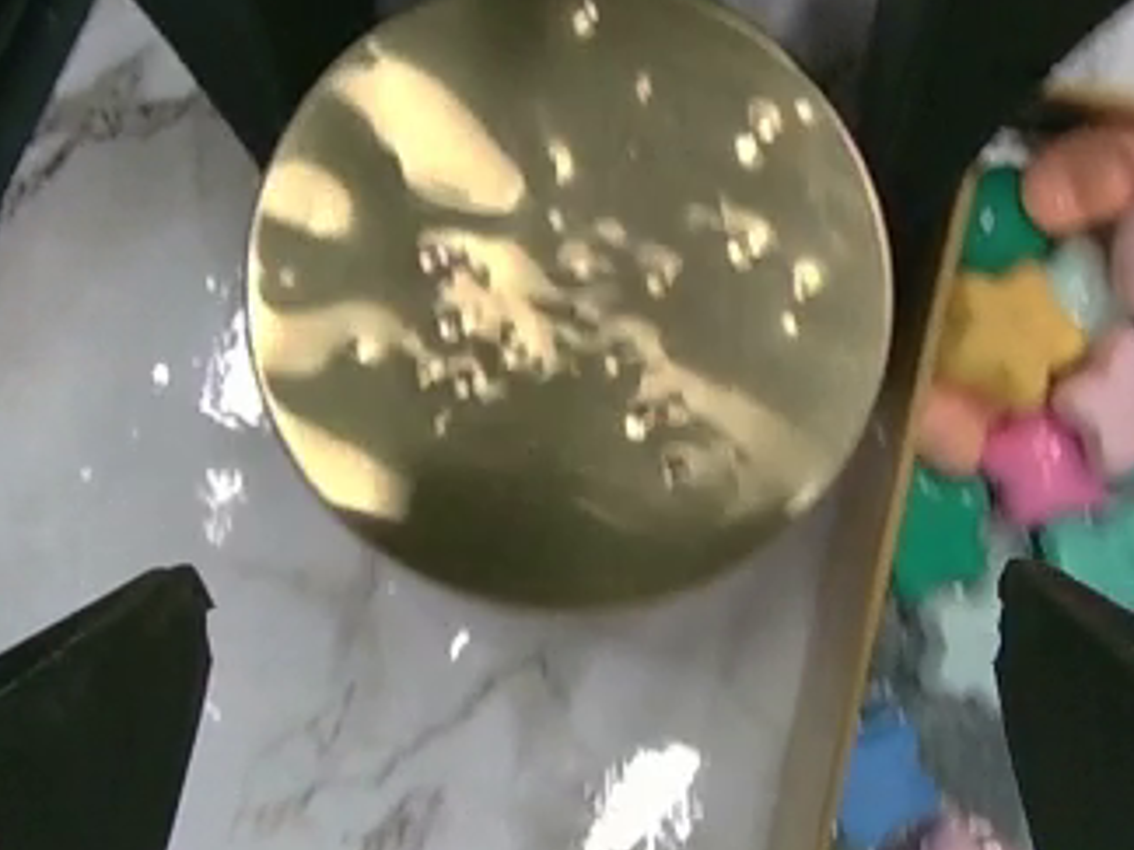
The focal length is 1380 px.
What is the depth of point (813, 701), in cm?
22.6
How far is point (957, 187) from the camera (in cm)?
18.1
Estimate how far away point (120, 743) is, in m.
0.125
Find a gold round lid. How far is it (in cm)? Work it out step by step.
Pixel: (575, 253)
Edge pixels: (249, 315), (887, 261)
Span in pixels = sqrt((887 - 249)^2 + (315 - 261)^2) = 640 px
Physical span: about 8.0 cm
Depth = focal length * physical span / span in pixels = 1380 * 8.0 / 640 = 17.2 cm
